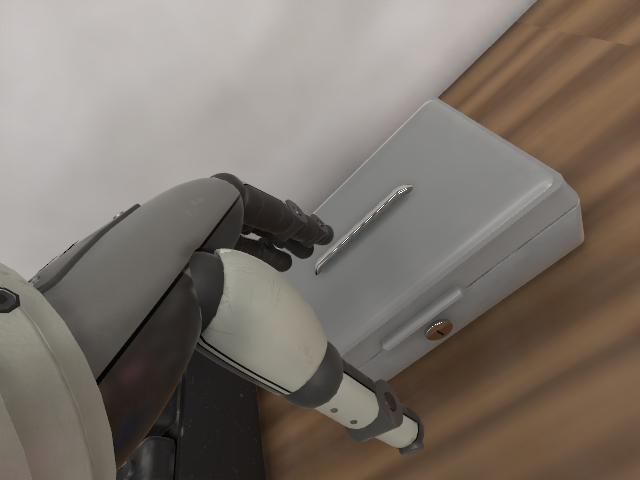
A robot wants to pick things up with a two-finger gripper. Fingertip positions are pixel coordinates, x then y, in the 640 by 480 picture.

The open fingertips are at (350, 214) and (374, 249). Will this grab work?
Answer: Yes

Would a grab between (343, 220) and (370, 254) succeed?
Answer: Yes

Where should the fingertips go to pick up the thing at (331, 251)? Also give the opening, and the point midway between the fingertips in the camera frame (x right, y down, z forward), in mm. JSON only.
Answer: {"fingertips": [[354, 221], [366, 242]], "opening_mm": 30, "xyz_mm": [34, -7, 297]}

